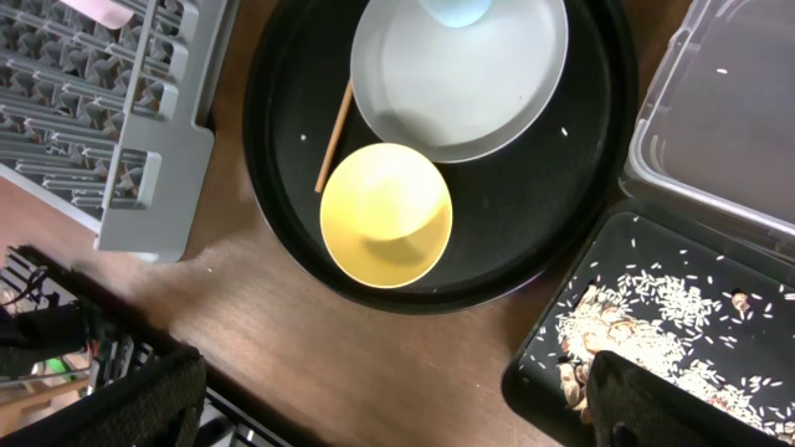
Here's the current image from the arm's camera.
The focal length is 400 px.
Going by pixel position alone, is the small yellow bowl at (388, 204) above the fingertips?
Yes.

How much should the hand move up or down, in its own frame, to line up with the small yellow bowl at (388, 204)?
For the arm to point straight at the small yellow bowl at (388, 204), its up/down shift in the gripper frame is 70mm down.

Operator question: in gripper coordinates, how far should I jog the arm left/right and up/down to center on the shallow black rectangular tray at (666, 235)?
To line the gripper up with the shallow black rectangular tray at (666, 235) in its own frame, it should move 206mm to the right and 64mm down.

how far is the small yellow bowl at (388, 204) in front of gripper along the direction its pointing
Looks like 278mm.

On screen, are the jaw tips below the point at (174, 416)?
No.

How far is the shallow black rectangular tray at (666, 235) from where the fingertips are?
The fingertips are 296mm from the shallow black rectangular tray at (666, 235).

